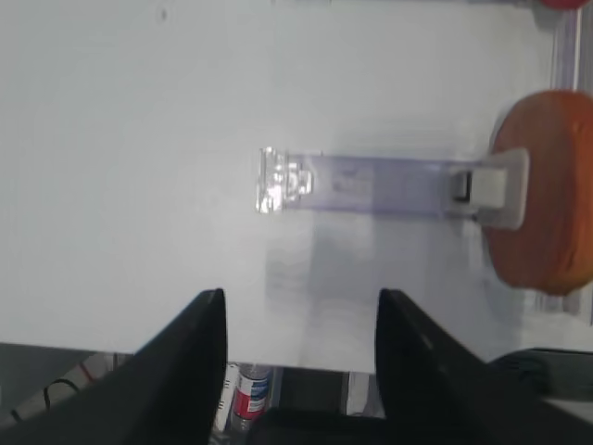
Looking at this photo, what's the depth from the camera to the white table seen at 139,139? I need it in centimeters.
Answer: 26.8
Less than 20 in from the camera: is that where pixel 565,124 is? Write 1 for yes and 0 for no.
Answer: 1
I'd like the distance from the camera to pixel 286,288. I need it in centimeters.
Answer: 26.5
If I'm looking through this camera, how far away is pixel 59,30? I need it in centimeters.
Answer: 27.0
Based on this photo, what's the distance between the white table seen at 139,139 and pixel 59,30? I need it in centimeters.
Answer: 8.0
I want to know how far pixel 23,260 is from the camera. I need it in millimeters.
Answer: 273
